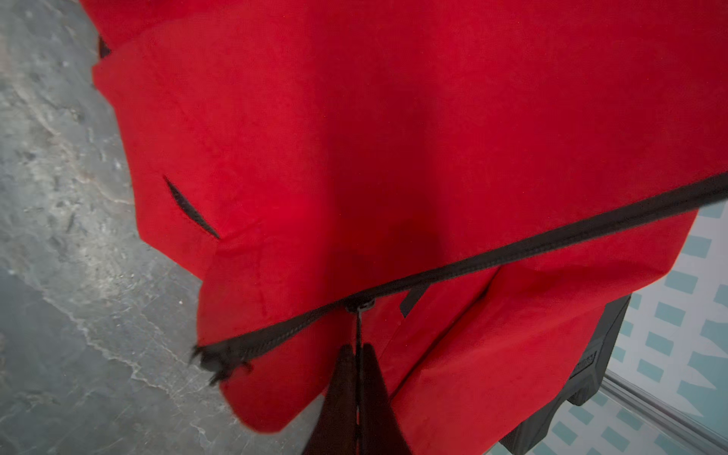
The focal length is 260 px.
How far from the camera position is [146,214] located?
0.378ft

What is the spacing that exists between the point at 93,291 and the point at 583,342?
1.286 feet

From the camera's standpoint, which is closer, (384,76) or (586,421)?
(384,76)

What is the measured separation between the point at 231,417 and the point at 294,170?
7.20 inches

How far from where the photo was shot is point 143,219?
115 millimetres

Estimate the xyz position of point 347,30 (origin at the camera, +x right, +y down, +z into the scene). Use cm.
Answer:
(-0.4, -7.0, 10.1)

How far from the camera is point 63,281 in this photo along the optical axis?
12.3cm

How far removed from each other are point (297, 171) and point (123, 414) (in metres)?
0.174

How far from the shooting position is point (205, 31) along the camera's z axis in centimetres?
9.8

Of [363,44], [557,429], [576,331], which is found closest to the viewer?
[363,44]

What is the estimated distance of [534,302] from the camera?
0.224 meters

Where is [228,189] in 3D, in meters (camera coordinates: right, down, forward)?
(-0.052, -0.012, 0.102)

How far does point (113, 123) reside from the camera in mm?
117

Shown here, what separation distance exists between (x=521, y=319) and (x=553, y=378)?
0.091m

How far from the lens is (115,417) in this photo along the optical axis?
5.82 inches

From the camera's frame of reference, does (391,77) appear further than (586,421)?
No

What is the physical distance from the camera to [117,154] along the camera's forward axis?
12.0cm

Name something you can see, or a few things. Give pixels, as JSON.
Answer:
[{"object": "slider", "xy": [360, 305]}]
